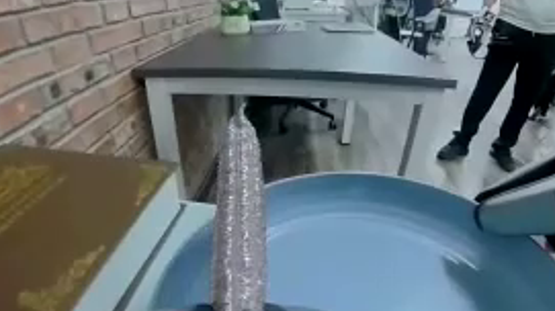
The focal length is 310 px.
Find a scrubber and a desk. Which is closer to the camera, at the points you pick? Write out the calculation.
Scrubber: at (238, 242), depth ≈ 11.2 cm
Desk: at (300, 58), depth ≈ 86.0 cm
Compare the depths: 11.2 < 86.0
Closer: scrubber
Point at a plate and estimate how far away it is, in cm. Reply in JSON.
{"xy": [443, 262], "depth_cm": 20.0}
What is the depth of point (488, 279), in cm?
17.7
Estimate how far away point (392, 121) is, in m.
2.397
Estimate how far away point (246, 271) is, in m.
0.107
